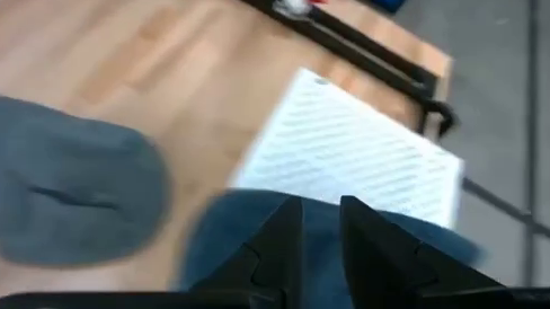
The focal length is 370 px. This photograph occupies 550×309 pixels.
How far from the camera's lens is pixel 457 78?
2.231 m

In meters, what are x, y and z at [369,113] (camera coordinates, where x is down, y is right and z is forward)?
(-0.050, 0.114, 0.437)

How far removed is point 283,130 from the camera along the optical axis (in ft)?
1.274

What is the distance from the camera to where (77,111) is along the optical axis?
1.636 ft

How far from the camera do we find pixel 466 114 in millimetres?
2100

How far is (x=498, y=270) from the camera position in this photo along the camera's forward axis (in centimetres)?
164.4

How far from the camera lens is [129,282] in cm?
42.3

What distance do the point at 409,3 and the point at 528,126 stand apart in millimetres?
1121

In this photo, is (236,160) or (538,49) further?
(538,49)

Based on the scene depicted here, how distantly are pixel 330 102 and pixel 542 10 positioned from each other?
3.625 m

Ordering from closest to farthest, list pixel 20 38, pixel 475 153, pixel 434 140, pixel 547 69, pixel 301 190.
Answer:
1. pixel 301 190
2. pixel 20 38
3. pixel 434 140
4. pixel 475 153
5. pixel 547 69

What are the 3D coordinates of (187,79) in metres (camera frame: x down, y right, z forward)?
(-0.116, -0.134, 0.574)

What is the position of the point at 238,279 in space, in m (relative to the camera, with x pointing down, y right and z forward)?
(0.021, -0.006, 0.061)

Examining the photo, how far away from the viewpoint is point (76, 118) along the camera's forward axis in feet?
1.438

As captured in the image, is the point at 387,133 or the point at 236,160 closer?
the point at 387,133

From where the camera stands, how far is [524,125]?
2.207 meters

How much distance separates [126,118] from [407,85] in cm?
49.8

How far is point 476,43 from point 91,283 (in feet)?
9.119

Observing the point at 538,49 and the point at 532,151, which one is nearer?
the point at 532,151

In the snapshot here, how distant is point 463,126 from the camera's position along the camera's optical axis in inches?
80.32

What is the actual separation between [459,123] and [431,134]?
1.577 meters

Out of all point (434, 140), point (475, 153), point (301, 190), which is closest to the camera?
point (301, 190)

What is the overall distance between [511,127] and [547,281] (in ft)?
3.010
